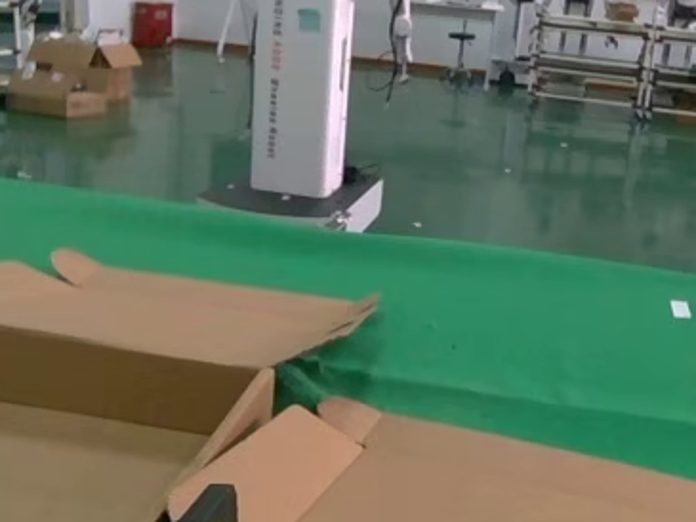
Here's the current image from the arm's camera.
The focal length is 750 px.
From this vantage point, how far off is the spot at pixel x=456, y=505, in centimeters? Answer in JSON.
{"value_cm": 41.1}
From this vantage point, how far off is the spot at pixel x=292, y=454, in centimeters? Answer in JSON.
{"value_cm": 41.9}
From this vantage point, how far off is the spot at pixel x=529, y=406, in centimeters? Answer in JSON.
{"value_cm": 52.5}
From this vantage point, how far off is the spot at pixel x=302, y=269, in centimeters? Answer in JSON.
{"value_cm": 75.4}
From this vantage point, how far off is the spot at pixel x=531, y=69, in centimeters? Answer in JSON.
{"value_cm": 625.5}
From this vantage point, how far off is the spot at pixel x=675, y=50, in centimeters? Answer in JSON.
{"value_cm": 587.7}
